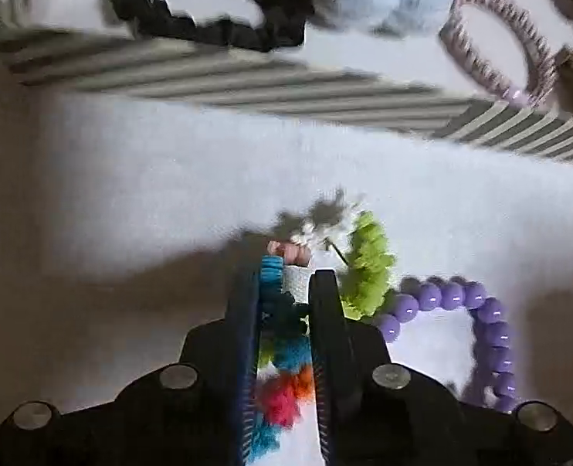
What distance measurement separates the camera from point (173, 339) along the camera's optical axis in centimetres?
13.5

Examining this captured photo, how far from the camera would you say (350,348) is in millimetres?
93

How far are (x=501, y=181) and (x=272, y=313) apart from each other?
0.106 metres

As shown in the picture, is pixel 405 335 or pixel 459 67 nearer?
pixel 405 335

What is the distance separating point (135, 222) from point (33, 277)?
37 millimetres

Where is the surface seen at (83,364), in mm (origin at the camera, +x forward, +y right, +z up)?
(128, -59, -40)

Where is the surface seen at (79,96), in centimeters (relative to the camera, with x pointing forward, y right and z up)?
(14.3, -6.9, 4.3)

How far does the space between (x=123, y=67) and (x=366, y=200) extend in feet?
0.290

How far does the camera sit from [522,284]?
0.165 meters

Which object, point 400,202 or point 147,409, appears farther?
point 400,202

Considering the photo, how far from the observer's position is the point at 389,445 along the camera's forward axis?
2.87 inches

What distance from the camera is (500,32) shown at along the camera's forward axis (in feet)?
0.619

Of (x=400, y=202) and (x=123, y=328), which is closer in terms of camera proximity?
(x=123, y=328)

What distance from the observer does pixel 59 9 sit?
0.476 feet

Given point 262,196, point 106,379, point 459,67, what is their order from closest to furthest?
point 106,379 < point 262,196 < point 459,67

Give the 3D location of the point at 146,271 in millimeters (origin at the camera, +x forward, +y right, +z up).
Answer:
(137, -42, -12)

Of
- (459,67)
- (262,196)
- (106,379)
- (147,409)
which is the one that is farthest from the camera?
(459,67)

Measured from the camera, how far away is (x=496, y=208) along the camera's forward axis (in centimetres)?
16.9

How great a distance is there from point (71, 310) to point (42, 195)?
37 millimetres

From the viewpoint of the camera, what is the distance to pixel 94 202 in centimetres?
13.8

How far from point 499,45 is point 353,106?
3.79 inches

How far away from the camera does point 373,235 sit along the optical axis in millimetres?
145

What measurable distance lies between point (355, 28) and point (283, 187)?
6.4cm
